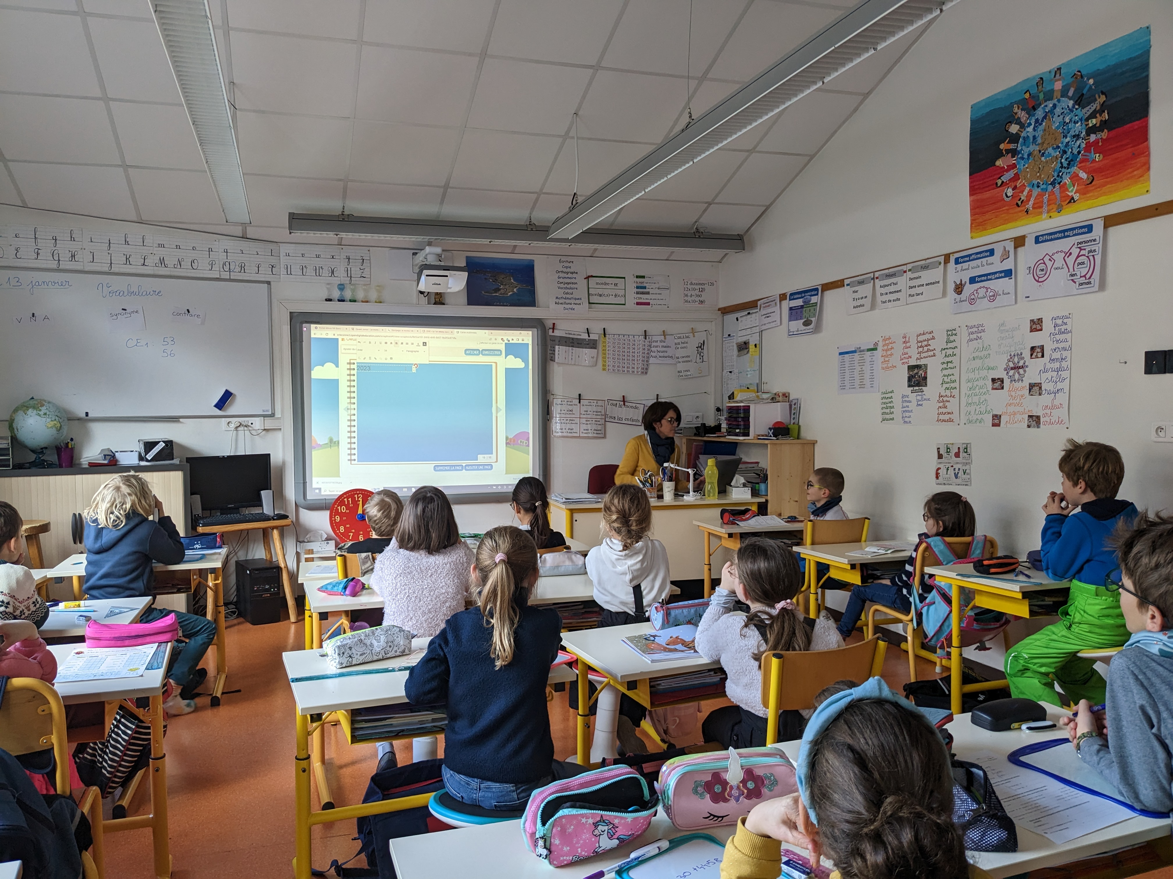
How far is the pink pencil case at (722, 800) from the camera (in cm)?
155.6
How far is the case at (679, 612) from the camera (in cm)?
302.1
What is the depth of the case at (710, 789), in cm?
155.6
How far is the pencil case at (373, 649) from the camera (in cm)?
267.2
